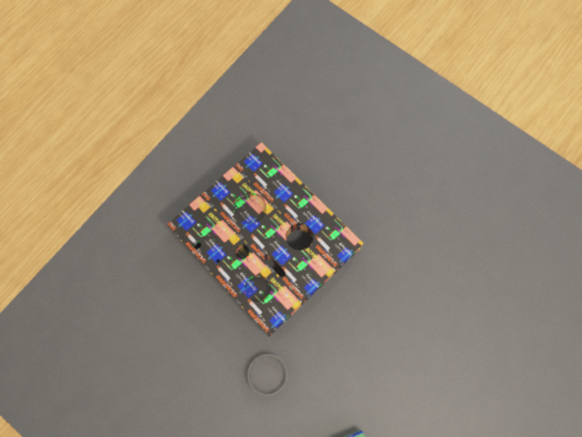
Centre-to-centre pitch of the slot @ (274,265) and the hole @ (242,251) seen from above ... 0.049 metres
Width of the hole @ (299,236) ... 0.039 metres
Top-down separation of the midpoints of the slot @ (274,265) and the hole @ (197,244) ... 0.113 metres
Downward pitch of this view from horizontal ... 75 deg
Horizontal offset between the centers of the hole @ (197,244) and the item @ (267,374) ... 0.202 metres
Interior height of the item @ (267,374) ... 0.008 metres
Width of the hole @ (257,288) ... 0.037 metres
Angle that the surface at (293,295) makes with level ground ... 0 deg
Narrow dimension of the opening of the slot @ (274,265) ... 0.010 metres
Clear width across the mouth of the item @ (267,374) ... 0.051 metres
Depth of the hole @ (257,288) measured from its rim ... 0.012 metres
